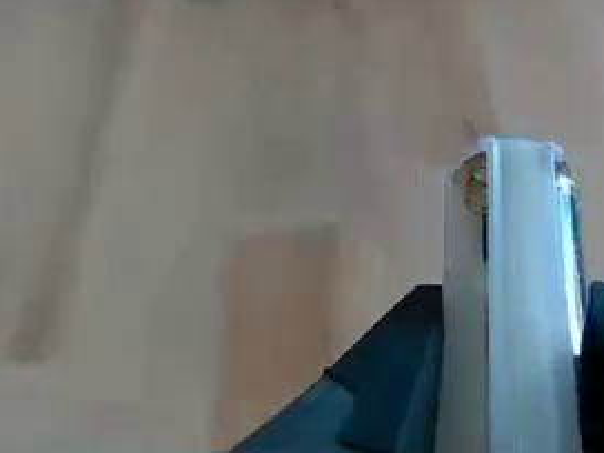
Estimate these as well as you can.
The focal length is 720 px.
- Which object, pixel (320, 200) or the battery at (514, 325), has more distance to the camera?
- pixel (320, 200)
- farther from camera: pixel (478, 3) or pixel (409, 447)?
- pixel (478, 3)
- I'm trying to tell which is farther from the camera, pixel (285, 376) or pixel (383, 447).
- pixel (285, 376)
